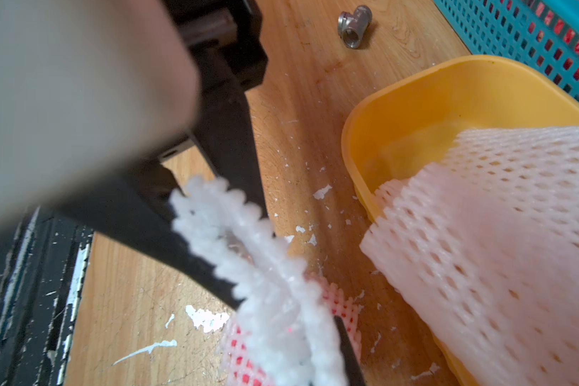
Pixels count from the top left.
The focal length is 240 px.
- Would a gripper nudging the teal basket @ [499, 18] straight to the image's closest side edge push it right or left?
[A] left
[B] right
- B
- Starting from the centre of the picture, which direction leads away from the teal basket @ [499, 18], right or left?
[A] right
[B] left
- B
